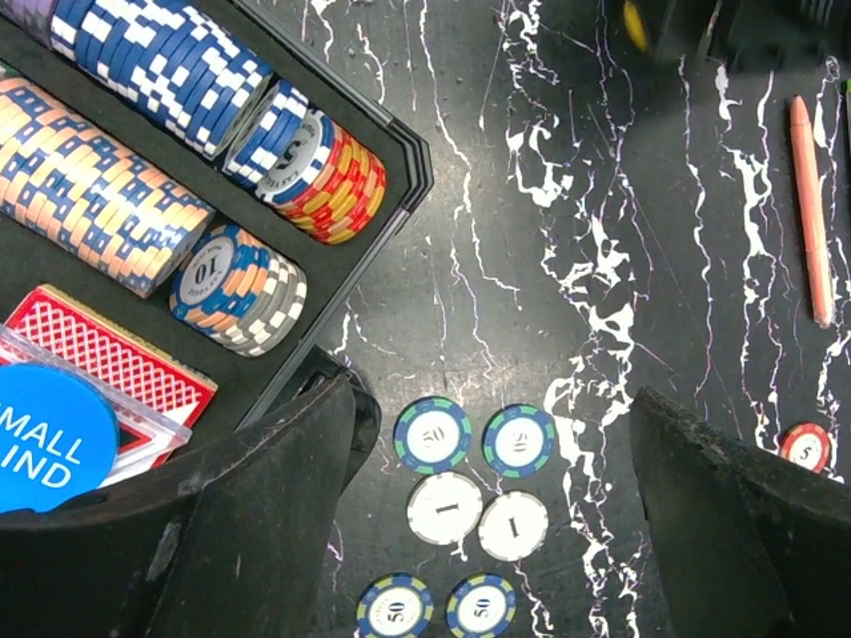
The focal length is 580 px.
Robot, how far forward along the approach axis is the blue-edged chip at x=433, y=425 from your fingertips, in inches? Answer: 3
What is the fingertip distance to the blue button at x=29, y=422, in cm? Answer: 14
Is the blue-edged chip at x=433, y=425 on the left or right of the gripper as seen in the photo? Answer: left
